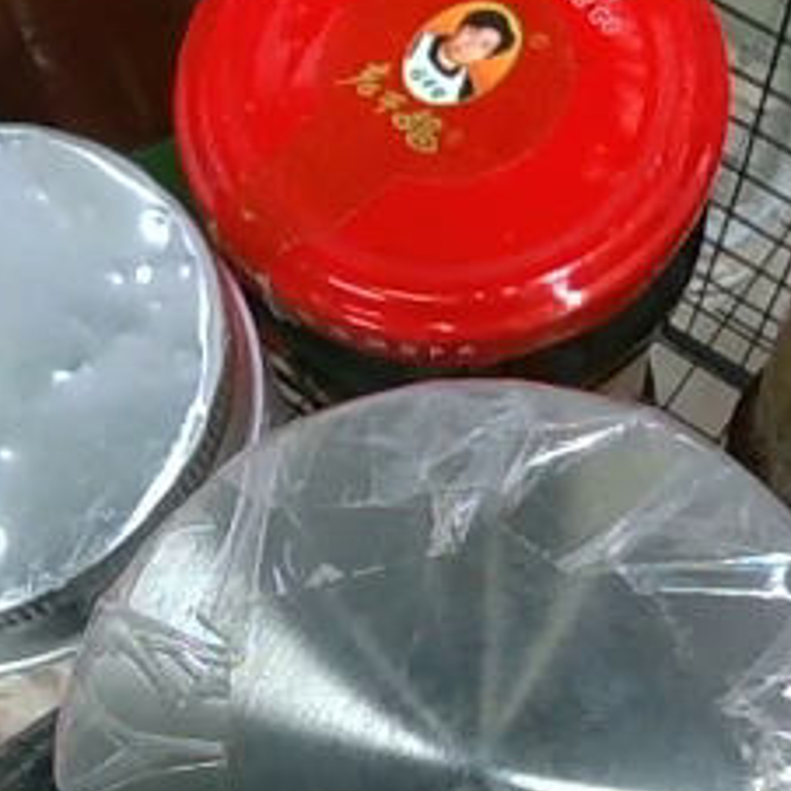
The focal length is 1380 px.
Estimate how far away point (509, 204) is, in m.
0.15
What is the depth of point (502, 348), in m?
0.15
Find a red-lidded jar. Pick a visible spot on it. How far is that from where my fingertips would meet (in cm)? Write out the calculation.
Where the fingertips would meet: pixel (490, 705), depth ≈ 14.9 cm
Red-lidded jar: pixel (449, 89), depth ≈ 15.8 cm
Forward = object depth - fingertip depth = 15.8 - 14.9 = 0.9 cm
Right of the fingertips ≈ -0.5 cm
Down from the fingertips ≈ -7.0 cm
Total distance = sqrt(forward^2 + right^2 + down^2) = sqrt(0.9^2 + (-0.5)^2 + (-7.0)^2) = 7.1 cm
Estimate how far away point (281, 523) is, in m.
0.10
